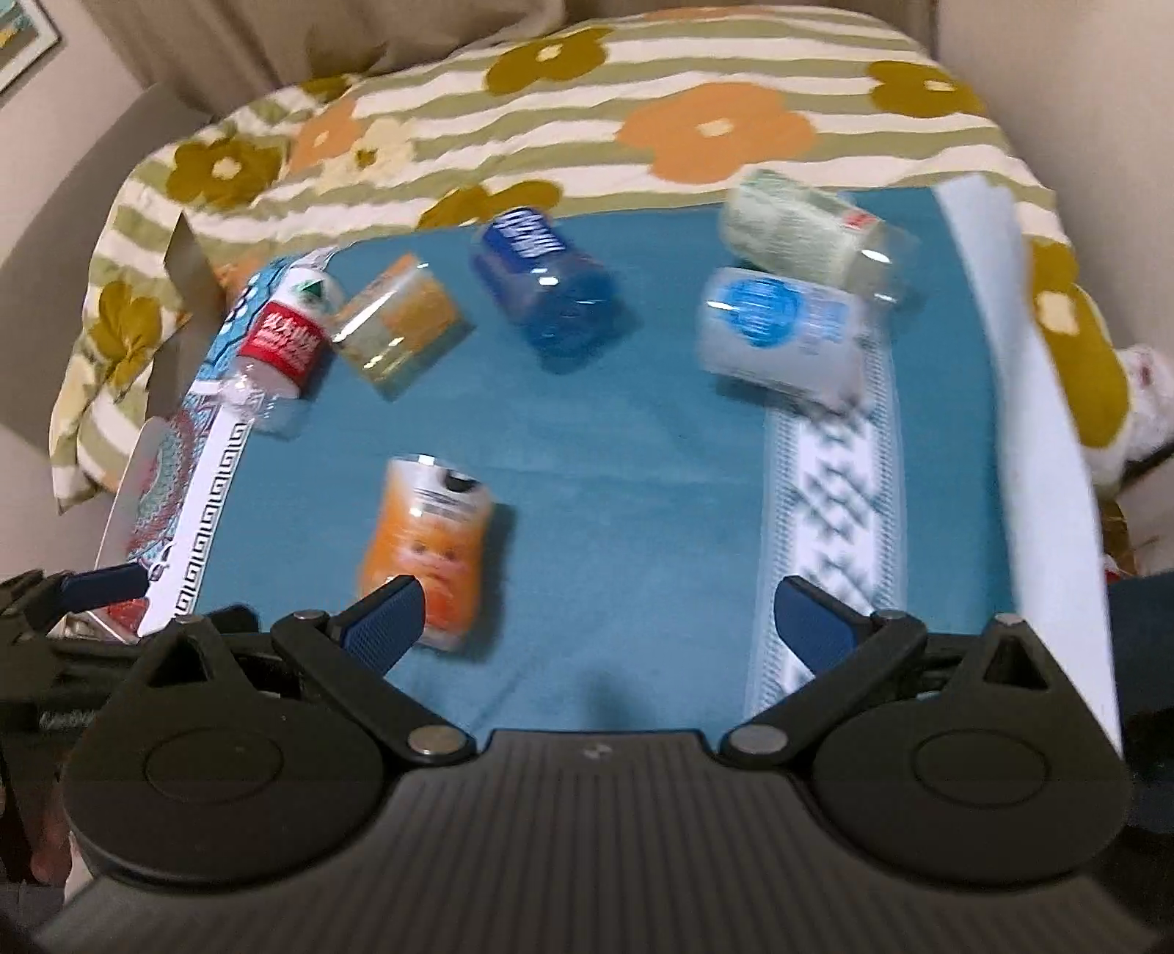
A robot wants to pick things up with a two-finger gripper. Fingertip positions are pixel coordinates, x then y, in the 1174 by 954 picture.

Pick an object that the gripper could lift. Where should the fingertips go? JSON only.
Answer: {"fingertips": [[696, 357], [864, 340]]}

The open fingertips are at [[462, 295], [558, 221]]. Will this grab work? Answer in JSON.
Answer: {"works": true}

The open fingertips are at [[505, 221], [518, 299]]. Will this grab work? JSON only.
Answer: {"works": false, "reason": "finger_hits_object"}

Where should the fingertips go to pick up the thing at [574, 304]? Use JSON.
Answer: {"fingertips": [[477, 327], [594, 242]]}

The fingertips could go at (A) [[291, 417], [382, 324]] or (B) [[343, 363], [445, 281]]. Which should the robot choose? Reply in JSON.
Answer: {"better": "B", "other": "finger_hits_object"}

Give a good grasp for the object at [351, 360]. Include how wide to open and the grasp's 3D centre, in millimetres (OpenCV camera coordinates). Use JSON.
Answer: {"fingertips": [[349, 374], [446, 283]], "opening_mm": 89, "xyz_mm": [-132, -83, 342]}

